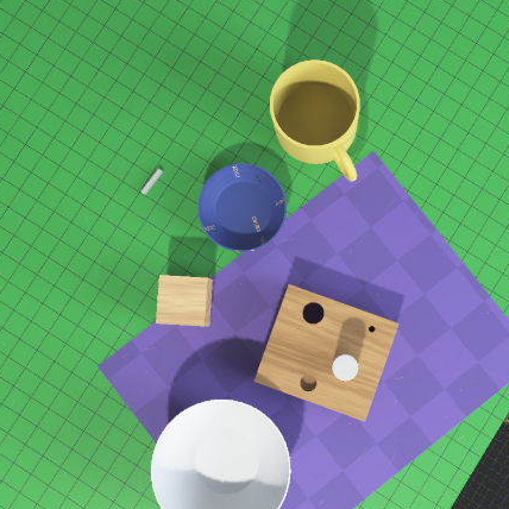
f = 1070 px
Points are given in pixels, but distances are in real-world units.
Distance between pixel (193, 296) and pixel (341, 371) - 17 cm
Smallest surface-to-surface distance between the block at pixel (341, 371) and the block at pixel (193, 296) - 7 cm
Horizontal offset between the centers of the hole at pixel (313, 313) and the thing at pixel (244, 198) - 14 cm
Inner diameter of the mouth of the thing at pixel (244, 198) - 9 cm
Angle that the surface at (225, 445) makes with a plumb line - 90 deg
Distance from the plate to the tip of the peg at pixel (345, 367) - 5 cm
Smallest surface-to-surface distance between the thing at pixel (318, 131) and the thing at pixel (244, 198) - 3 cm
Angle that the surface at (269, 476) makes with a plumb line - 39 deg
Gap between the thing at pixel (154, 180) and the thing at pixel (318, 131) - 13 cm
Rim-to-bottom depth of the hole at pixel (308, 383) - 1 cm
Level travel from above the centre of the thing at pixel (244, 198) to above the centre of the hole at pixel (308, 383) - 20 cm
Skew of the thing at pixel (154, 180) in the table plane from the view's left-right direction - 53 deg
